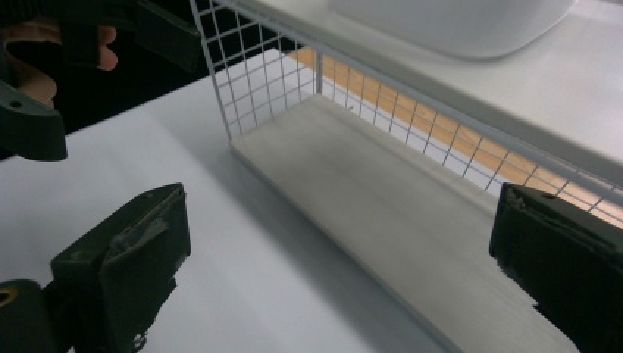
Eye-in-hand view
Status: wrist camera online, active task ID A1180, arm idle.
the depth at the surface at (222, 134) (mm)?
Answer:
425 mm
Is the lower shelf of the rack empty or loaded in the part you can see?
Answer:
Empty
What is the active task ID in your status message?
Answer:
The active task ID is A1180.
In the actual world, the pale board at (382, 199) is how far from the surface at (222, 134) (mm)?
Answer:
228 mm
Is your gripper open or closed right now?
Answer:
My gripper is open.
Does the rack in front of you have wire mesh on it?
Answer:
Yes, the rack has wire mesh on its sides.
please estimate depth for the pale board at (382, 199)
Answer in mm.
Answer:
330 mm
